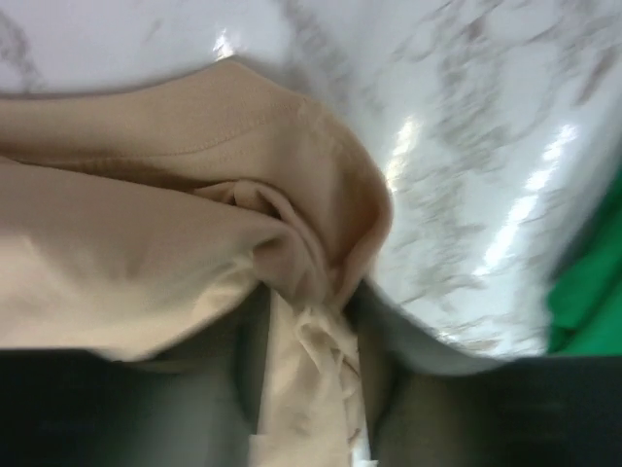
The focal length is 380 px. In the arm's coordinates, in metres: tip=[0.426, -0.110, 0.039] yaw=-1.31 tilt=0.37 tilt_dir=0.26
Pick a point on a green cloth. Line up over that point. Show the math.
Green cloth: at (586, 296)
Going straight down, the gripper lands at: (312, 282)
Error right in the picture ~ 0.114 m
Error up in the picture ~ -0.011 m
Picture right, in the arm's axes = (cos(yaw), sin(yaw)) = (cos(-1.31), sin(-1.31)) = (0.258, -0.966)
Picture up, in the arm's axes = (-sin(yaw), cos(yaw)) = (0.966, 0.258)
Move = error right * picture right + error up * picture up = 0.114 * (0.258, -0.966) + (-0.011) * (0.966, 0.258) = (0.019, -0.113) m
Target = tip + move = (0.426, -0.110) + (0.019, -0.113) = (0.445, -0.223) m
Length of the move = sqrt(0.019**2 + (-0.113)**2) = 0.115 m
Already lined up (within 0.02 m)? 0.115 >= 0.02, so no
